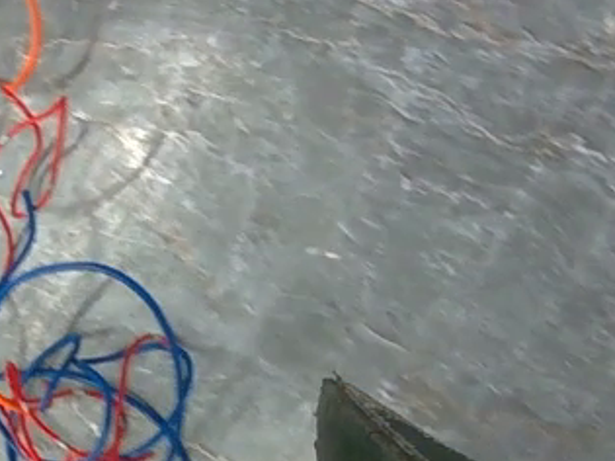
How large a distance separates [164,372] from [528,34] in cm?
11.4

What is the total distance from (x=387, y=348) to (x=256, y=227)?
42mm

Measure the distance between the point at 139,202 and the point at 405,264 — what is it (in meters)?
0.067

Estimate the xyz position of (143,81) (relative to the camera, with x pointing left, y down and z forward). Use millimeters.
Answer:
(41, -37, 211)

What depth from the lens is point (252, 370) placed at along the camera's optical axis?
8.24 inches

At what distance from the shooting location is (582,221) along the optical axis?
19.4cm

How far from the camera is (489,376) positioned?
199 millimetres

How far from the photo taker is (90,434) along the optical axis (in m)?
0.219

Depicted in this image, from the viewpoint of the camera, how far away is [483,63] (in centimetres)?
19.6

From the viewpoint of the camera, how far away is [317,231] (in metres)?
0.204

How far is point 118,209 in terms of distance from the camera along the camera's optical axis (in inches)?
8.43

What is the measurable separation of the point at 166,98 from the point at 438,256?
2.95 inches

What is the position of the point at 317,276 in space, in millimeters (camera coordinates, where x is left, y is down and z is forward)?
(-2, 11, 205)

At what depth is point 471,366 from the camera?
0.199 m

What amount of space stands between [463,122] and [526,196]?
0.021 meters

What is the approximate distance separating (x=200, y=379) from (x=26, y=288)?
0.179 feet

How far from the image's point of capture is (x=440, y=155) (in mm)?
198

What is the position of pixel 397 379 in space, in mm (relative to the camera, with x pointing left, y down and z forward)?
(-20, 35, 203)
